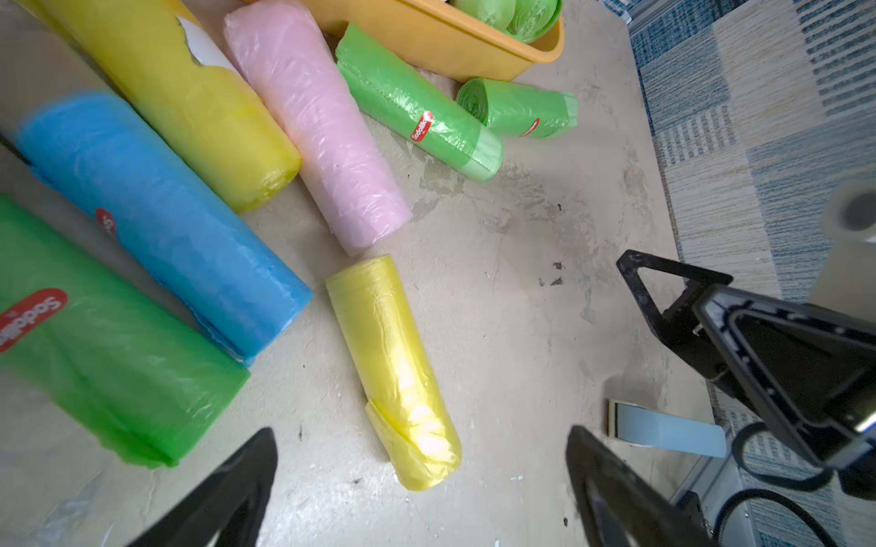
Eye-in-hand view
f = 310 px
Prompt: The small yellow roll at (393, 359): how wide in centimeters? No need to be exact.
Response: 4 centimeters

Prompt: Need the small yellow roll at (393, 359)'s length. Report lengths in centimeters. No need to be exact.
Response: 13 centimeters

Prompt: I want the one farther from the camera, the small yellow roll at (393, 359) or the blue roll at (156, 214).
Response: the small yellow roll

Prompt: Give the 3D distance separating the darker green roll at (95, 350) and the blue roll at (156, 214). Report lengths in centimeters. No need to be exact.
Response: 5 centimeters

